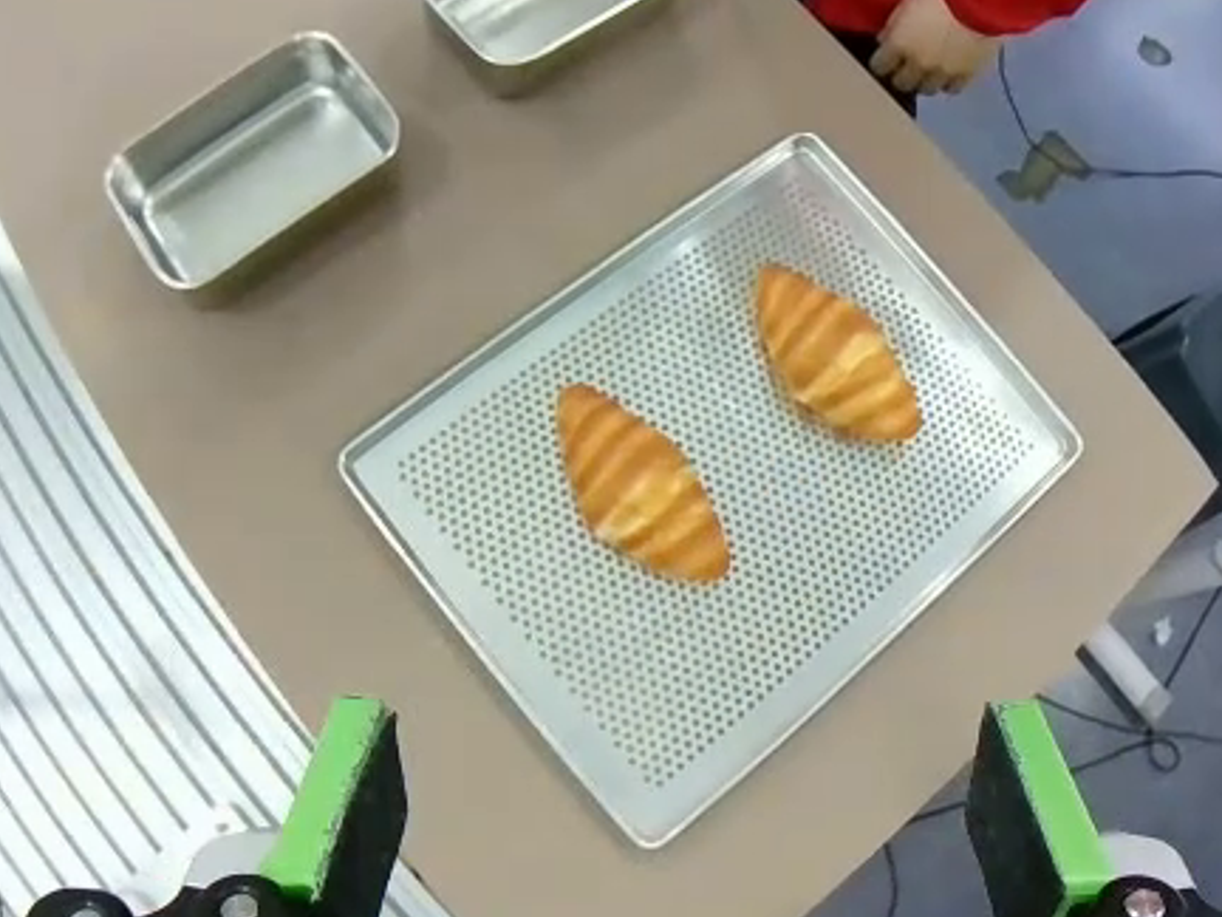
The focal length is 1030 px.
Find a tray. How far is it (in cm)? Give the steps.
Location: (637, 663)
Opposite edges: (560, 295), (873, 657)
Span in pixels = sqrt((873 - 560)^2 + (657 - 295)^2) = 479 px
Real span: about 31.0 cm
Distance from the camera = focal length * real span / span in pixels = 1030 * 31.0 / 479 = 66.7 cm
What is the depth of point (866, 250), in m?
0.714
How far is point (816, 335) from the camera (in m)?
0.641
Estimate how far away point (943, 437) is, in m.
0.684
